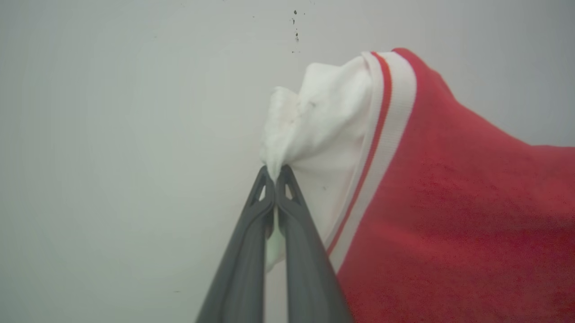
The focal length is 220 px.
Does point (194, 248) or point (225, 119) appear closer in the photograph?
point (225, 119)

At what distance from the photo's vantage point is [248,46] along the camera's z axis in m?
0.25

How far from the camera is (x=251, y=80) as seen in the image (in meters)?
0.26

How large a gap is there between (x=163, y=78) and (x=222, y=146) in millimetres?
105

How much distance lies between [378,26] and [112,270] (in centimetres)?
50.7

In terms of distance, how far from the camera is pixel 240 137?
280 mm

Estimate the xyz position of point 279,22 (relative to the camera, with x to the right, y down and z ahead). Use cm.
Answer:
(-0.7, -15.5, 25.3)

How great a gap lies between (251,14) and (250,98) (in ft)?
0.31

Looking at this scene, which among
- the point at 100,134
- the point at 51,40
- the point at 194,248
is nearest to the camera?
the point at 51,40

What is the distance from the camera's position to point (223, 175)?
0.994 feet

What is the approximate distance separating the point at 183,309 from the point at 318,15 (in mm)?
468

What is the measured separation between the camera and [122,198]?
0.30 metres

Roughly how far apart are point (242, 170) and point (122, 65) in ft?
0.61

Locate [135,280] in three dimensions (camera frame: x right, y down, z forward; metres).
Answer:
(-0.231, 0.195, 0.327)

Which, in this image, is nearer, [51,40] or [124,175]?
[51,40]

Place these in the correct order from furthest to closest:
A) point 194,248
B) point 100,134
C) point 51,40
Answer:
point 194,248 > point 100,134 > point 51,40

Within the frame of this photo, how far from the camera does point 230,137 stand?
11.04 inches

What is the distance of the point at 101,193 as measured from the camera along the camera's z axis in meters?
0.30

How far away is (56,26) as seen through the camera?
0.22 m

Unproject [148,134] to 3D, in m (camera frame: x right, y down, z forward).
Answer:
(-0.178, -0.026, 0.283)

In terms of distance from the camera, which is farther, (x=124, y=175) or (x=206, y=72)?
(x=124, y=175)

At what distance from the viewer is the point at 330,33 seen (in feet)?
0.85

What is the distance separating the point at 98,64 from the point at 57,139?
0.426 feet
